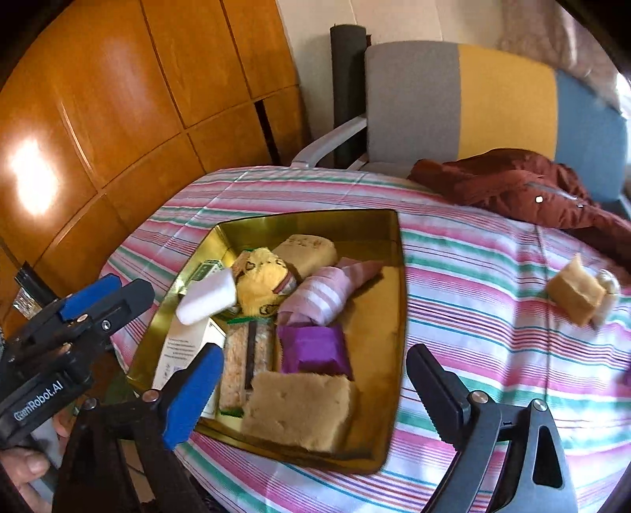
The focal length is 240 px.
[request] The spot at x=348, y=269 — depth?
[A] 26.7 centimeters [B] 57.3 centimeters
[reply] A
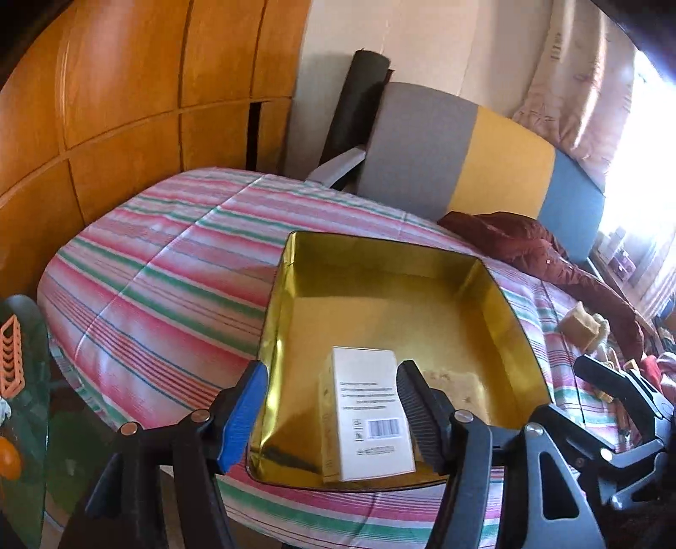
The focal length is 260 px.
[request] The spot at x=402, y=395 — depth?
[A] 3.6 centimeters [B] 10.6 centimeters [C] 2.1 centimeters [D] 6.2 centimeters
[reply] B
